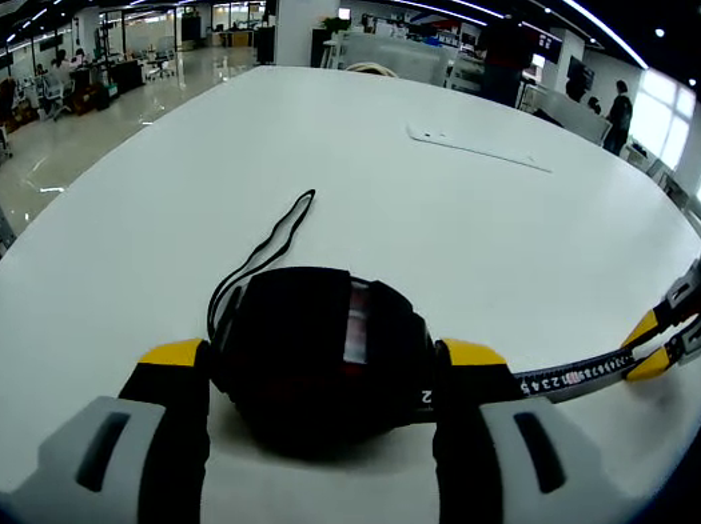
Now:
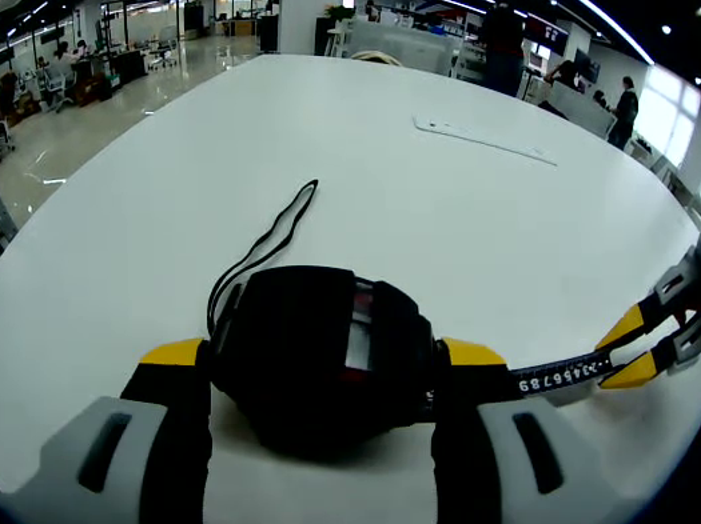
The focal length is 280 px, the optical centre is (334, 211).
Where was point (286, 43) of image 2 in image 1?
[282, 54]
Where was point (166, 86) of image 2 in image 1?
[163, 96]
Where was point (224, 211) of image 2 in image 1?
[223, 219]
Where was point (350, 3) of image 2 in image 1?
[346, 14]
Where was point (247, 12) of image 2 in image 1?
[244, 23]
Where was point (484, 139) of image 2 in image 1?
[478, 148]
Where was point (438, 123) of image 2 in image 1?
[433, 133]
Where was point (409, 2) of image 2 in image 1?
[404, 12]
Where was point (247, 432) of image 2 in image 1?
[246, 434]
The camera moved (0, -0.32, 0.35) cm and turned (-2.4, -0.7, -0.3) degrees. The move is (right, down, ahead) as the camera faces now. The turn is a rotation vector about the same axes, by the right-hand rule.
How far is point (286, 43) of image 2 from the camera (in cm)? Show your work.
In image 1: (282, 54)
Lens distortion: too large to triangulate
Depth by eye ≈ 427.7 cm
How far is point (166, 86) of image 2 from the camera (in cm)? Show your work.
In image 1: (163, 96)
Lens distortion: too large to triangulate
Depth by eye ≈ 313.5 cm
